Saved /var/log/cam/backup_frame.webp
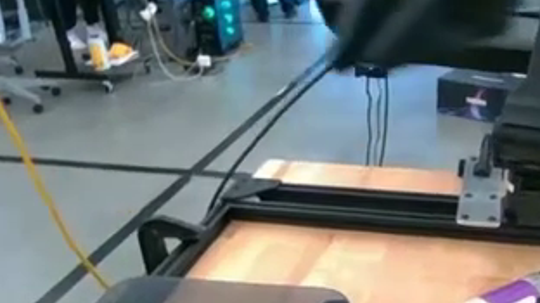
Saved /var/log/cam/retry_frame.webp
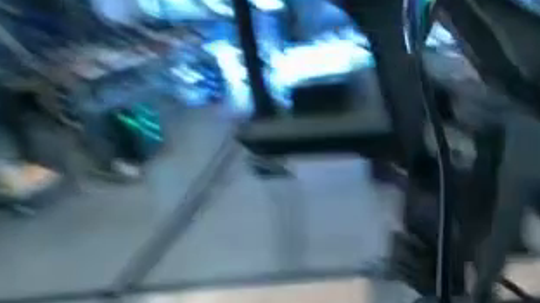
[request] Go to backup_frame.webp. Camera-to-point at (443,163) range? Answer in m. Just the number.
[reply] 2.66
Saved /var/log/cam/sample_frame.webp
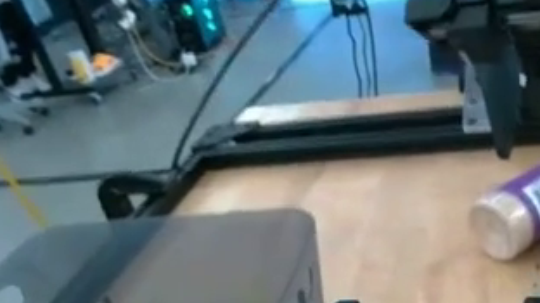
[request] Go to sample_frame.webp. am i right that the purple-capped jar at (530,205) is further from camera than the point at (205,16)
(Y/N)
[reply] N
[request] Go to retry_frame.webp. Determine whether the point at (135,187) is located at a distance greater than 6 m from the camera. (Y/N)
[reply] N
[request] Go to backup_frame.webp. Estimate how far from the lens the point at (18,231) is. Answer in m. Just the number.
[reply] 2.60
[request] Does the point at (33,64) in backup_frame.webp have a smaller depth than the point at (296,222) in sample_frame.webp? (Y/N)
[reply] N
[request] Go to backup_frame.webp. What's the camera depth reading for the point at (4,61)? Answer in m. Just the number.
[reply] 4.47
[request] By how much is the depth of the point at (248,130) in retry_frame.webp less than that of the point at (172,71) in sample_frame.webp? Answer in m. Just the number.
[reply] 3.61
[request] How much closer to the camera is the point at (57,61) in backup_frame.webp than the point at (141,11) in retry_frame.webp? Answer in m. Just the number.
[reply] 0.74
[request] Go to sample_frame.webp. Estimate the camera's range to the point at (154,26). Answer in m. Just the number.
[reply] 4.63
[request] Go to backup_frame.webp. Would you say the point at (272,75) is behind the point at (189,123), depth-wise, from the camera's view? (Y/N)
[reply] Y
